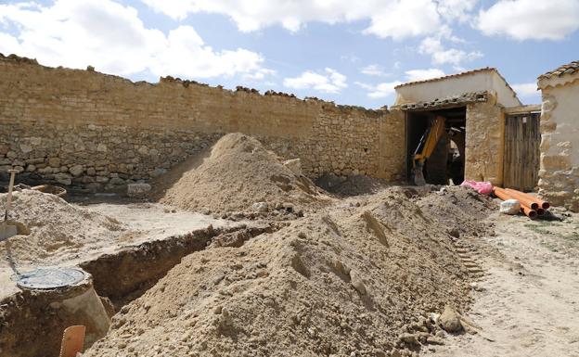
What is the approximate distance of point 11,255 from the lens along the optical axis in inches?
174

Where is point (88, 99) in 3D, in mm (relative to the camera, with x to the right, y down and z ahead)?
(-4561, -1791, 8961)

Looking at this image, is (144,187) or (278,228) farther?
(144,187)

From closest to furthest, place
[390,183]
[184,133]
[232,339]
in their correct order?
[232,339]
[184,133]
[390,183]

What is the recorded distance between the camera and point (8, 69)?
8148 millimetres

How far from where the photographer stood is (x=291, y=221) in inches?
259

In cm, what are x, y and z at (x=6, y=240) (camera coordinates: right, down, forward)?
(-327, 72, 455)

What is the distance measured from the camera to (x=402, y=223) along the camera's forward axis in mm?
6219

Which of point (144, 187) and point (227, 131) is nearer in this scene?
point (144, 187)

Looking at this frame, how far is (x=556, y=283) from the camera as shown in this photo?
5.05 meters

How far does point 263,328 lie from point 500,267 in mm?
4273

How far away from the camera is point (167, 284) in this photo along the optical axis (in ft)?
12.5

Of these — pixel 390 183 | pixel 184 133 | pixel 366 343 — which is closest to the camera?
pixel 366 343

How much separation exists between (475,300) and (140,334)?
364cm

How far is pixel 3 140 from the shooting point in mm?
8086

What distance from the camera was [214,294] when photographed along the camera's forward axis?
125 inches

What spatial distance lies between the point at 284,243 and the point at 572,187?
27.4 feet

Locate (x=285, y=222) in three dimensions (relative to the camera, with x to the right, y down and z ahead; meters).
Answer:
(-0.07, 0.72, 6.48)

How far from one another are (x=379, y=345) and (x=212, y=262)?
1.68 metres

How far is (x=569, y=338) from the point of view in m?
3.55

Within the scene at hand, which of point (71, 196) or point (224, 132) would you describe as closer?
point (71, 196)

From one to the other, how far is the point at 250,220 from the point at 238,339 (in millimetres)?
4105

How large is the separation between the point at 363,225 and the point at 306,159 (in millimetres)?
7401
